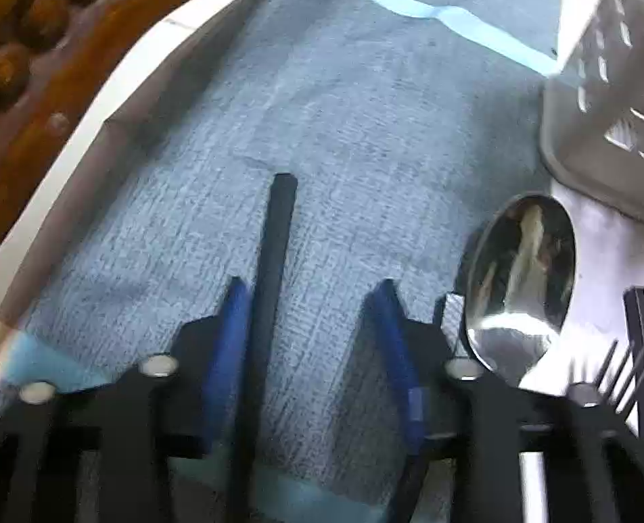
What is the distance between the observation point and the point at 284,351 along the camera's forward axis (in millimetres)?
121

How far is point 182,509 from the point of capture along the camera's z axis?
4.15 inches

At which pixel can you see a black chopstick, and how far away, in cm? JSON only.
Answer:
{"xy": [274, 257], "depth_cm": 12.6}

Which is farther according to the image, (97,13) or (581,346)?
(581,346)

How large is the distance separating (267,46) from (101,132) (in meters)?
0.068

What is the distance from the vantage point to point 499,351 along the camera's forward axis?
0.394 feet

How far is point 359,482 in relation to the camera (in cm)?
11.3

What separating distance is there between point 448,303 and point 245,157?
8.1cm

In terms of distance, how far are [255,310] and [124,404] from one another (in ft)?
0.194

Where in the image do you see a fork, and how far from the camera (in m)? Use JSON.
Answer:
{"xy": [608, 364], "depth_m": 0.119}

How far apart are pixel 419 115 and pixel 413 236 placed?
4.7cm

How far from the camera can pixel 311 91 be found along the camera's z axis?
14.1cm

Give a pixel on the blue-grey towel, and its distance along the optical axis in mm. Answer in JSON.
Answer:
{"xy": [365, 81], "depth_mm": 145}

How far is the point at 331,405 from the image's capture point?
0.118m

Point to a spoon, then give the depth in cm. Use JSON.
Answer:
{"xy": [521, 277], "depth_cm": 12.2}

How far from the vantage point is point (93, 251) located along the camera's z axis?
113 mm

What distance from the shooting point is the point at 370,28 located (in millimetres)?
152

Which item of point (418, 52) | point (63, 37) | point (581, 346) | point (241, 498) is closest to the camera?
point (63, 37)

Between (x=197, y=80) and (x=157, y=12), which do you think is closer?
(x=157, y=12)

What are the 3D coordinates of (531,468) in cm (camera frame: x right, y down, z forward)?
(6.8, 7.2, 11.3)

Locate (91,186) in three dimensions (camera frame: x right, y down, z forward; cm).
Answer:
(-7.1, -2.1, 11.3)
